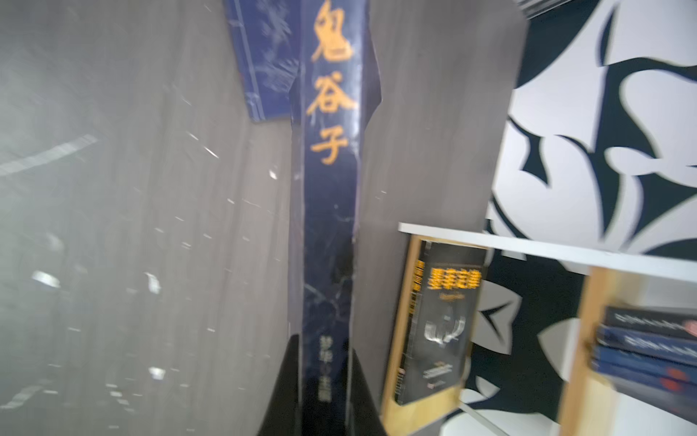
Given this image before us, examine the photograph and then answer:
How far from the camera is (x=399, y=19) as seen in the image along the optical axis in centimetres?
31.0

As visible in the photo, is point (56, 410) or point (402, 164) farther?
point (402, 164)

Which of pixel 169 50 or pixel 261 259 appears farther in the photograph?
pixel 261 259

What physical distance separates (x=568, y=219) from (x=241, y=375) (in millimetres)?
556

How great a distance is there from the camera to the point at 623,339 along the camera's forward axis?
0.169m

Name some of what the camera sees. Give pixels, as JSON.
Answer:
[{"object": "thin navy paperback", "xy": [329, 197]}, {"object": "navy book", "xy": [327, 226]}]

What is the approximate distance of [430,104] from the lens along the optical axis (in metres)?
0.360

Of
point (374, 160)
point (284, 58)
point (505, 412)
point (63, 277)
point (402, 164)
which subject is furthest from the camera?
point (505, 412)

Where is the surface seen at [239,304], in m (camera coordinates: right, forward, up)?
(-0.093, 0.242, -0.077)

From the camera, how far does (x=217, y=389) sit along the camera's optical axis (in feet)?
0.785

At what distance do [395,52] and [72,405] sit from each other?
1.475 ft

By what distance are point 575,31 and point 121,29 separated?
690 mm

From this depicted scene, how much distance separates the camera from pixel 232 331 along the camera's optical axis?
0.791 feet

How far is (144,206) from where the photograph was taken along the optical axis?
19.3 cm

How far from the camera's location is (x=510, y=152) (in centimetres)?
51.0

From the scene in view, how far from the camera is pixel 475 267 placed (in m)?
0.376

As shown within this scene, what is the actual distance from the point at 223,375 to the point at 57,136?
0.224m

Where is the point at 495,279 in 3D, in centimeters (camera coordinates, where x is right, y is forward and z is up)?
(33.5, 50.2, -11.4)
